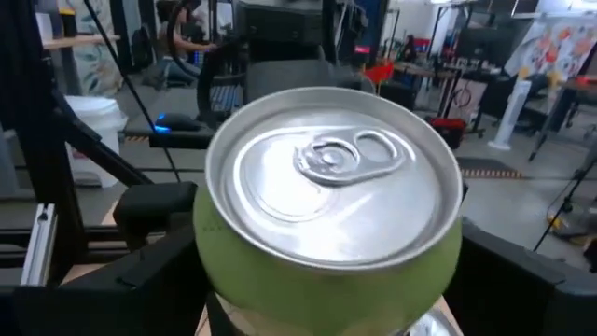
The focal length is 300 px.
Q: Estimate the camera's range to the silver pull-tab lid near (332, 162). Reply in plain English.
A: The camera depth at the silver pull-tab lid near (332, 162) is 7.2 cm.
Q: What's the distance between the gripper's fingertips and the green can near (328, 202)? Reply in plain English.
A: Measured from the fingertips, the green can near (328, 202) is 4.4 cm away.
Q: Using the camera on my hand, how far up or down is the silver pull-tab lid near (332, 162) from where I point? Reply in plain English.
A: For the arm to point straight at the silver pull-tab lid near (332, 162), its up/down shift in the gripper's own frame is 3.2 cm up.
